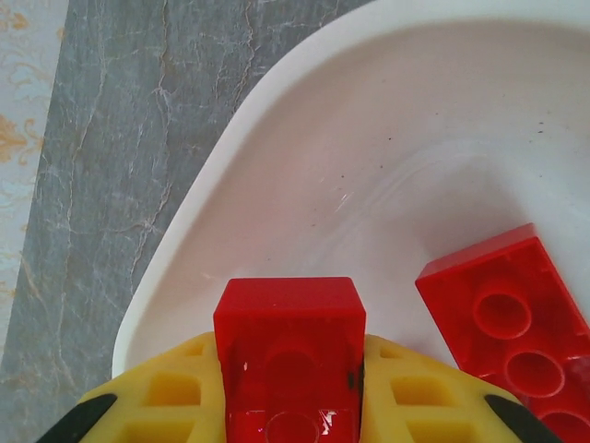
Can you tell if the point at [233, 122] is closer to the camera than the point at [451, 66]? Return a boolean. -> false
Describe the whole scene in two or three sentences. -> A gripper with yellow and black fingers holds a red plastic block over a white, curved-edge container. Another red block lies inside the container with its hollow underside showing. The container rests on a grey, marble-like surface, with a cream and orange patterned area at the far left.
Say the depth of the point at [30, 373]. -> 30.1 cm
I'd like the distance from the camera to the point at [286, 301]. -> 7.9 cm
depth from camera for the red brick at [288, 318] -> 7.5 cm
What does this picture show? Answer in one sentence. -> It shows a close-up view of yellow gripper fingers grasping a red toy brick above a white container that has another red brick in it.
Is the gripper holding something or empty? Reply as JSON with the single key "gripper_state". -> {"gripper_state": "holding something"}
